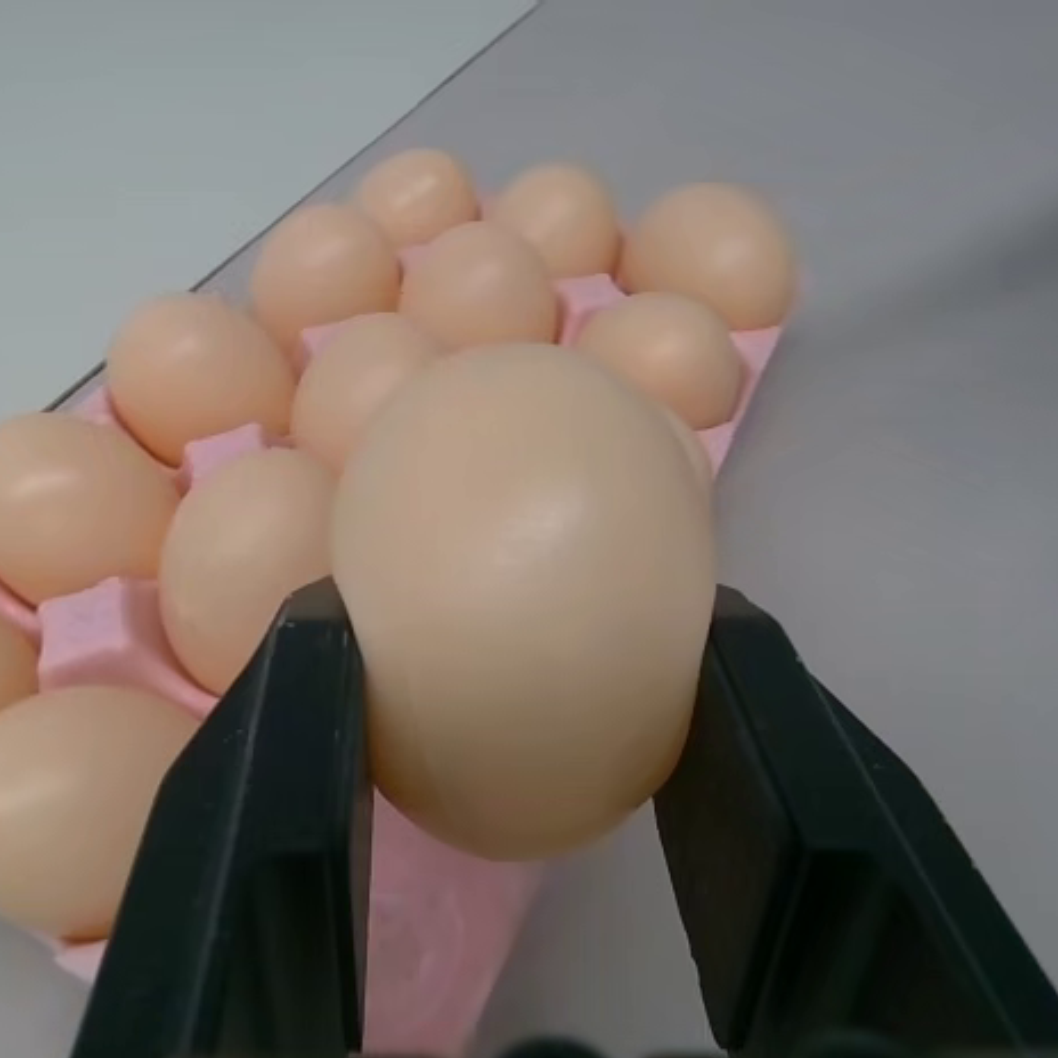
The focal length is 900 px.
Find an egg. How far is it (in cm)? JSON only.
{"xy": [525, 571], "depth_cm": 7.4}
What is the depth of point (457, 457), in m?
0.080
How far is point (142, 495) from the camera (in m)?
0.176
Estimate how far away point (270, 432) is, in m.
0.195
